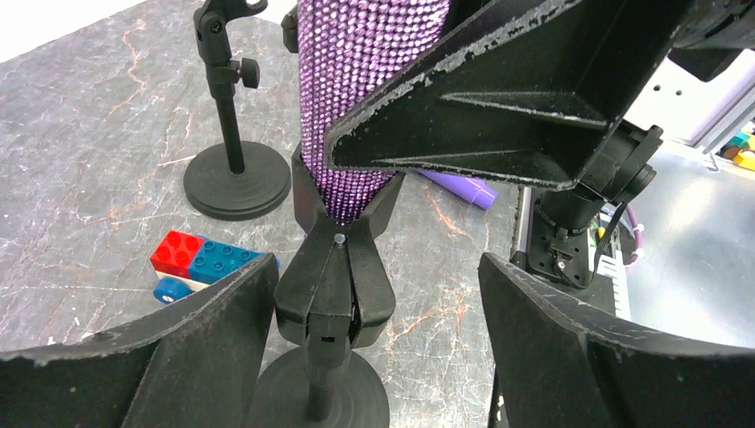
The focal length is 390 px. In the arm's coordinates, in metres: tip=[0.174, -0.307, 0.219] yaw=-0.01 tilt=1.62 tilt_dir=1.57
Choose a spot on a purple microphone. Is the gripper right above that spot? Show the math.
Purple microphone: pixel (362, 36)
Going straight down, the gripper lands at: (378, 263)
Offset right in the image ≈ -0.014 m
Offset up in the image ≈ 0.008 m
Image right, in the arm's axes = (cos(yaw), sin(yaw)) = (cos(-0.01), sin(-0.01)) = (1.000, -0.010)
Image up, in the arm's axes = (-sin(yaw), cos(yaw)) = (0.010, 1.000)
Move = offset right · image right + offset up · image up = -0.014 · (1.000, -0.010) + 0.008 · (0.010, 1.000) = (-0.014, 0.008) m
New position = tip + move = (0.174, -0.307) + (-0.014, 0.008) = (0.160, -0.299) m
Distance to move = √((-0.014)² + 0.008²) = 0.016 m
Lined up (within 0.02 m)? 0.016 < 0.02, so yes
